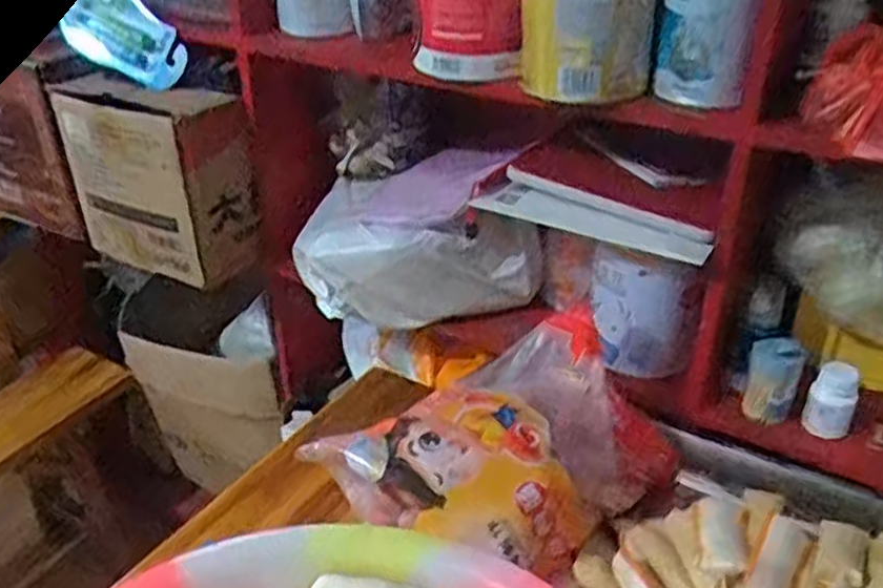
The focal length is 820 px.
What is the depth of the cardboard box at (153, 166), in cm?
109.8
